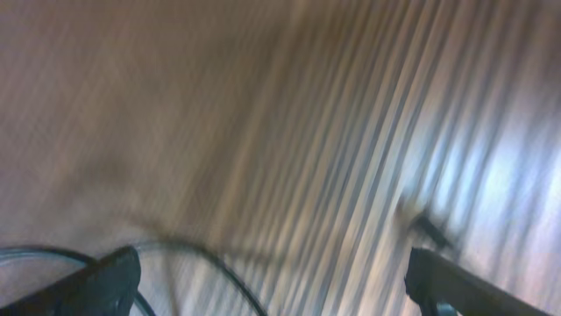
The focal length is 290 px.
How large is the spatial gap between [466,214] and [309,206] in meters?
0.071

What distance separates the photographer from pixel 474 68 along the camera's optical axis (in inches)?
5.13

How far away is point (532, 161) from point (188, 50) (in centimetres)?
16.4

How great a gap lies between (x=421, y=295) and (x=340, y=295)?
41mm

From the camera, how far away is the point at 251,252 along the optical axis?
0.122m

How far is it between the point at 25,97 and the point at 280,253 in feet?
0.422

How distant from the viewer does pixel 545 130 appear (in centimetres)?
13.0

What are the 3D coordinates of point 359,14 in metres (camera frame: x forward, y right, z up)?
(0.129, 0.037, 0.065)

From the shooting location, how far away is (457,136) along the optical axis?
0.128 metres

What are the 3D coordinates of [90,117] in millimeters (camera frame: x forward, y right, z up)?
(122, -81, 17)

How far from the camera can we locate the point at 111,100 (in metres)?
0.123

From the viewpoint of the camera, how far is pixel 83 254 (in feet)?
0.391

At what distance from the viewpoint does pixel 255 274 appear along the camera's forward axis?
12.2 centimetres

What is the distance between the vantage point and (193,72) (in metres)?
0.125

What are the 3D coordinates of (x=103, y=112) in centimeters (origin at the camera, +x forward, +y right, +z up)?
(12.2, -7.5, 1.9)

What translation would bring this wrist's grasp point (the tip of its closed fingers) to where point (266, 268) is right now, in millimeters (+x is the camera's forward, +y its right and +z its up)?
(27, -5, -13)

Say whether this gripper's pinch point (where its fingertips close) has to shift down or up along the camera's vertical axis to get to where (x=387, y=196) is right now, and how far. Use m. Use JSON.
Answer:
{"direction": "up", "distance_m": 0.018}

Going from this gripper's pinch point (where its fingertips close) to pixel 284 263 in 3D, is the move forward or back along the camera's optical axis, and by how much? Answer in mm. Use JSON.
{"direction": "forward", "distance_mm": 28}

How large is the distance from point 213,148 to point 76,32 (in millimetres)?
79

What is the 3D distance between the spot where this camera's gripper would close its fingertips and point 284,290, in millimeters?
35

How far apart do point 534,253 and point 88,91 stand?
0.211m

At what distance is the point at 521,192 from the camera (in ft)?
0.421
